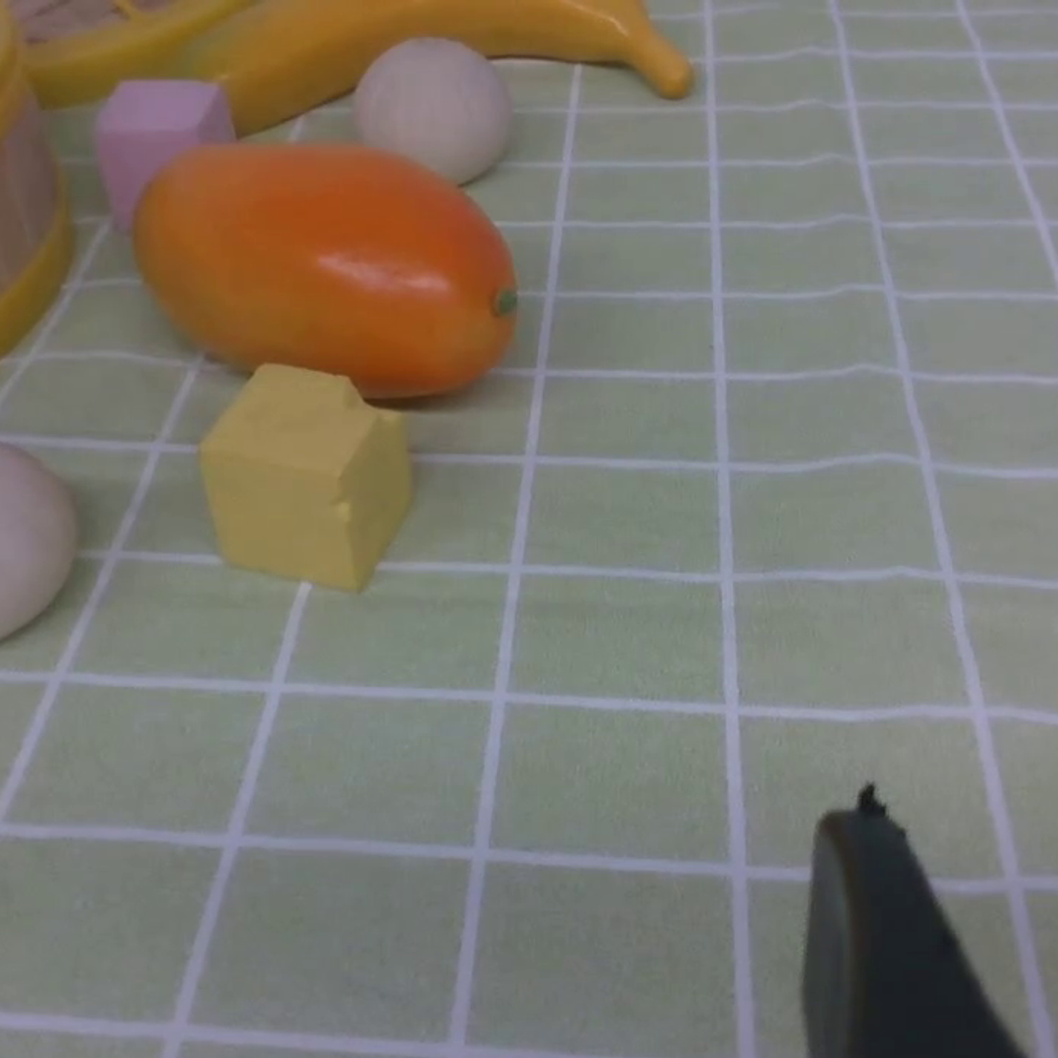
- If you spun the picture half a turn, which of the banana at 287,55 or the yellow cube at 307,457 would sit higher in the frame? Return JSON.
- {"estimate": "the yellow cube"}
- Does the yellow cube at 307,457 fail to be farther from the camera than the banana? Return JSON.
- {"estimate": "yes"}
